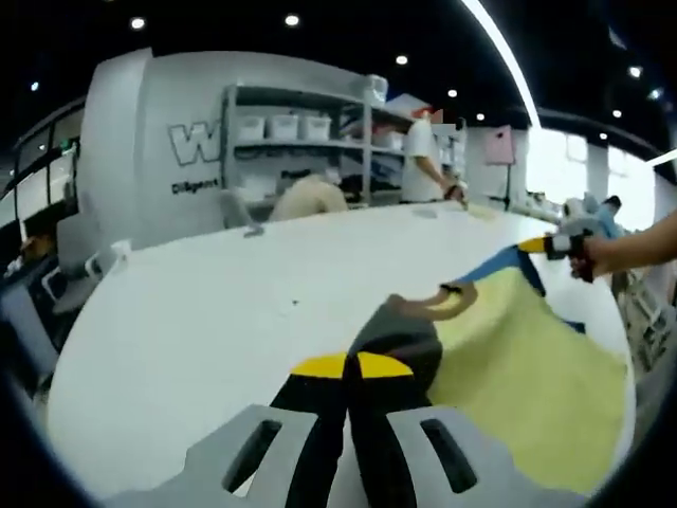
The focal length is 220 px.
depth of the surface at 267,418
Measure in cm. Depth: 5.2 centimeters.
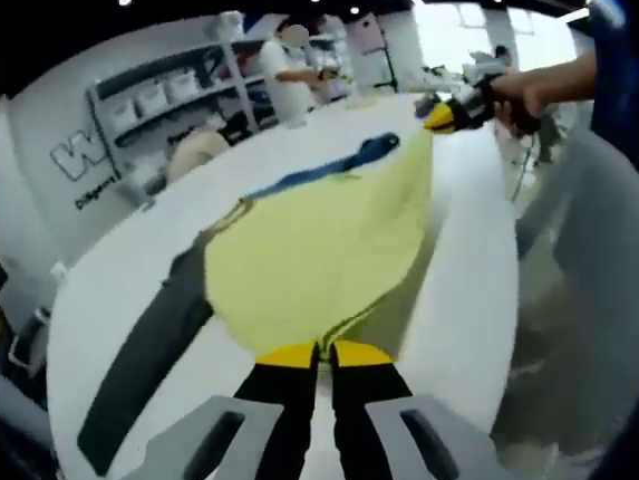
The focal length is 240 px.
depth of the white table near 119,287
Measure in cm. Depth: 35.6 centimeters.
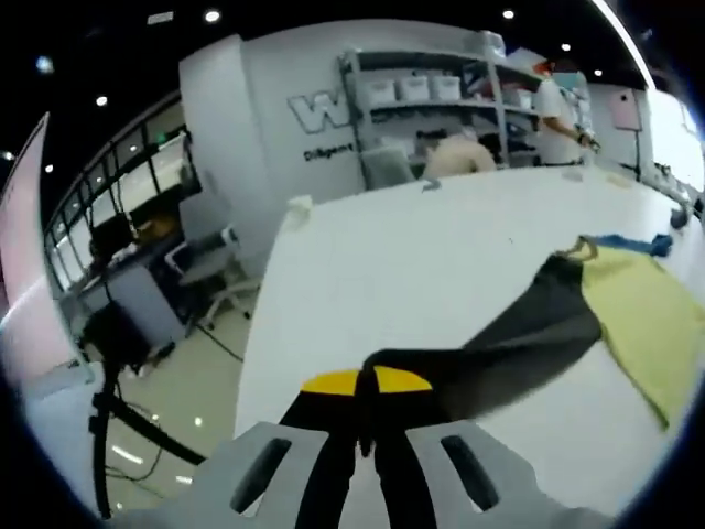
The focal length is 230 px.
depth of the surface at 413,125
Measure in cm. Depth: 222.9 centimeters.
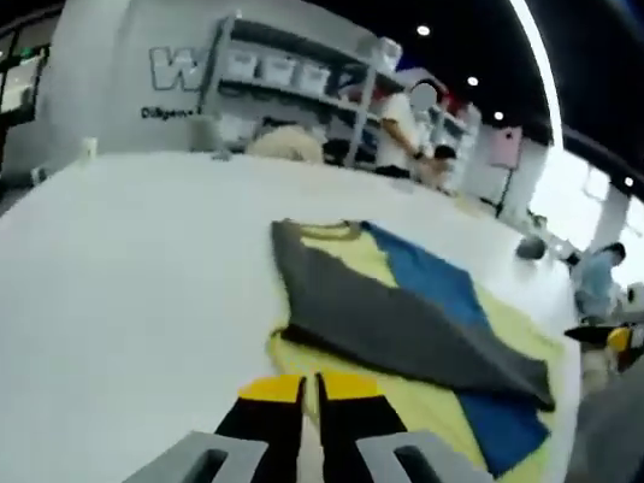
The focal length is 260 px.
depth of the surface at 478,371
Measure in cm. Depth: 18.2 centimeters.
